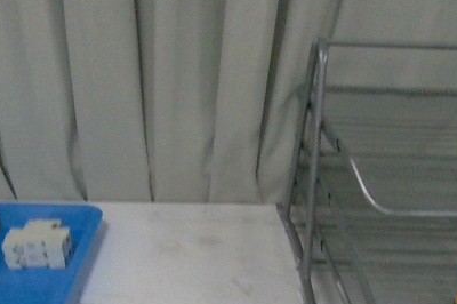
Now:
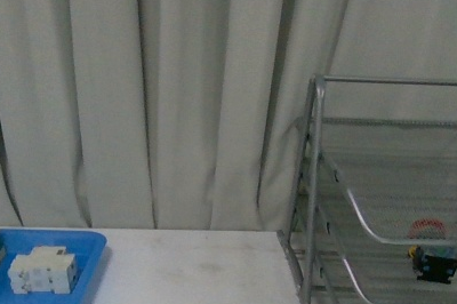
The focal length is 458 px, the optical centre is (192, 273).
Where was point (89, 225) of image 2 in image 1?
[85, 198]
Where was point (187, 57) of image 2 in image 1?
[184, 22]
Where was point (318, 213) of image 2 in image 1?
[319, 184]
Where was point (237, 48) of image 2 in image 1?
[236, 12]
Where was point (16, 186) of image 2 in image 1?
[9, 159]
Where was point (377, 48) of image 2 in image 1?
[382, 11]
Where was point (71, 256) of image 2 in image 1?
[66, 230]
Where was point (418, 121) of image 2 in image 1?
[423, 89]
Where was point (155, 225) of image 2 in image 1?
[152, 198]
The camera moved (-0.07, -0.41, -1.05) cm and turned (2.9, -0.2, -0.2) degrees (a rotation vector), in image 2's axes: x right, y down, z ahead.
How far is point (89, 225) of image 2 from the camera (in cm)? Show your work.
Same point in image 1: (85, 198)
Lens distortion: small
Without the rotation = (85, 198) rotated by (-2.9, 0.2, 0.2) degrees = (88, 221)
Disparity in y = 221 − 225 = -4 px, too small to triangulate
Depth by eye ≈ 74.4 cm
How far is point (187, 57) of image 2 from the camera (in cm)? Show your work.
Same point in image 1: (184, 22)
Lens distortion: small
Without the rotation = (184, 22) rotated by (-2.9, 0.2, 0.2) degrees = (187, 51)
Disparity in y = 51 − 57 = -6 px, too small to triangulate
Depth by eye ≈ 59.2 cm
